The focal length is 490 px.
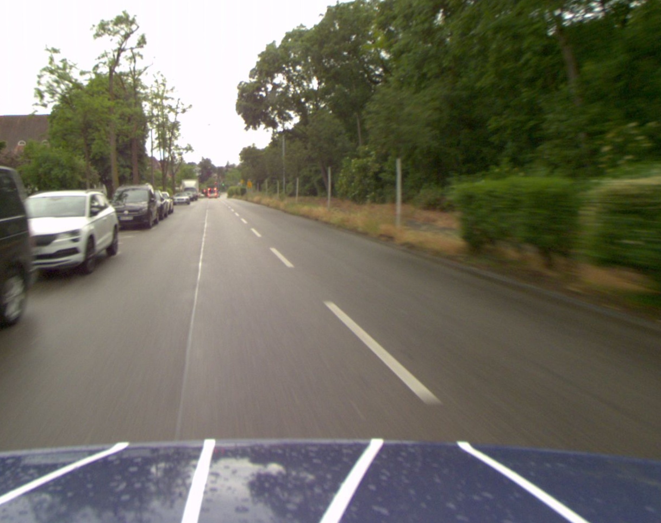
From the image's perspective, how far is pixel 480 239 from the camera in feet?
33.7

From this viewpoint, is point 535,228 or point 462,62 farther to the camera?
point 462,62

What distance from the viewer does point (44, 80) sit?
16.9 meters

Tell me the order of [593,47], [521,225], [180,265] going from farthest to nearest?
[593,47] > [180,265] > [521,225]

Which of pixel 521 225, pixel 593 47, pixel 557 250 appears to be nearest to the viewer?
pixel 557 250

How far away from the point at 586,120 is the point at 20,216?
17.6m

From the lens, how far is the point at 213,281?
29.0ft

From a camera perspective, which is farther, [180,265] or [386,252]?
[386,252]

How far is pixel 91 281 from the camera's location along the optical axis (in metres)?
8.51

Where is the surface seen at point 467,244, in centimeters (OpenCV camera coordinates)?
(253, -39, 1074)

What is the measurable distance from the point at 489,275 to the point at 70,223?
25.6 feet

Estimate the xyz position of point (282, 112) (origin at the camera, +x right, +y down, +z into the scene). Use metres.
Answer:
(-4.82, -14.40, 46.98)

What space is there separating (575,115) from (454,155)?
808 cm

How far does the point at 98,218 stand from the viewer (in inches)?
365

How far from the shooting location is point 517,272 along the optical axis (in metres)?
9.60

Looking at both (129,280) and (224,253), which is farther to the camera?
(224,253)

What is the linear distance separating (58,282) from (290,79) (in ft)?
145

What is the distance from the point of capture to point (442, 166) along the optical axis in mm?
28213

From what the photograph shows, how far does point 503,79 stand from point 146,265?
77.5 ft

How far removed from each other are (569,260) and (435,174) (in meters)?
22.0

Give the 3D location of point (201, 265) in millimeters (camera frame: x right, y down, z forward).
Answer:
(-2814, 123, 10428)

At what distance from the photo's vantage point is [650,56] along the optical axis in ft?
62.6

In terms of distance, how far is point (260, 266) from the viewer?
1032 centimetres
